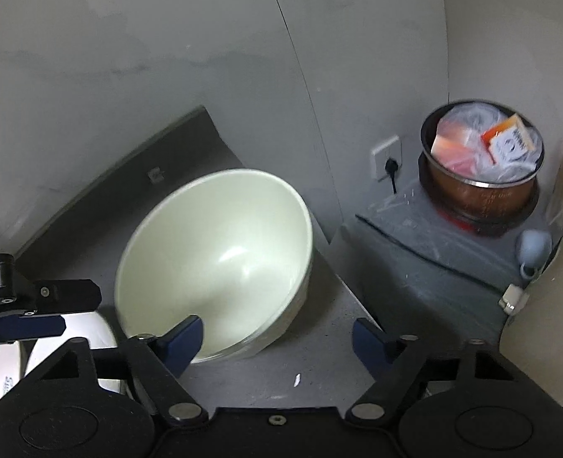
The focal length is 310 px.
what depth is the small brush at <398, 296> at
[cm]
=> no small brush in view
In this image, which is closer: the point at <37, 143> or the black plug at <390, 163>?
=> the point at <37, 143>
